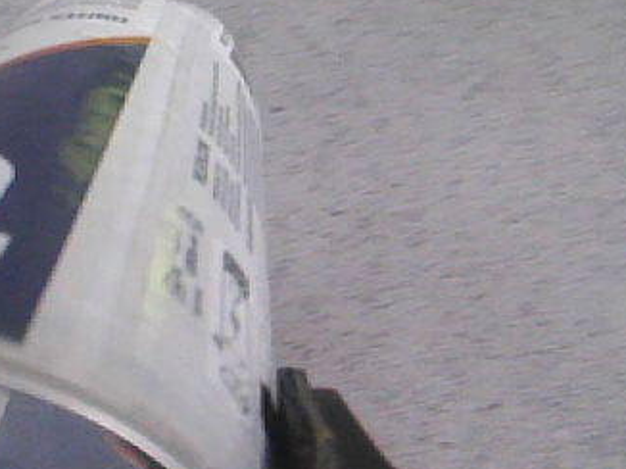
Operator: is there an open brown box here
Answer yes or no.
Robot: No
